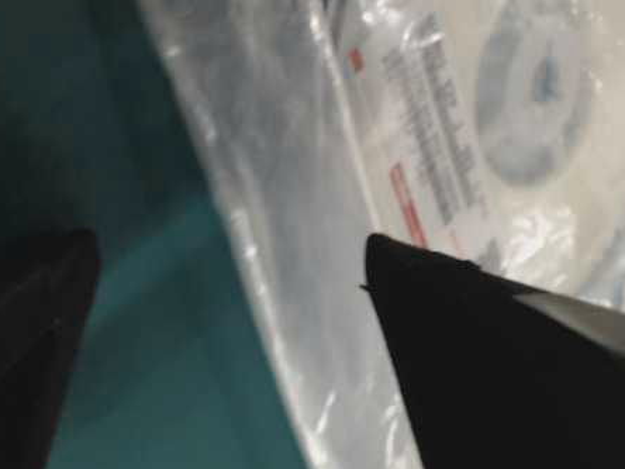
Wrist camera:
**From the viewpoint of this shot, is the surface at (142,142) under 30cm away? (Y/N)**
Y

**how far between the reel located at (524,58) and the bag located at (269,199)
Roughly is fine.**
It comes to 9cm.

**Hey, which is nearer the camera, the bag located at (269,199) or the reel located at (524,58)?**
The bag is closer to the camera.

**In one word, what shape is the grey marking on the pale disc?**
Ring

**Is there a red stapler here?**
No, there isn't one.

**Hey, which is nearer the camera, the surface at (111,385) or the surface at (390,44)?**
The surface at (111,385) is closer to the camera.

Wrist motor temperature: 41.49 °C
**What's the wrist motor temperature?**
41.49 °C

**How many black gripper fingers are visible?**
Two black gripper fingers are visible.

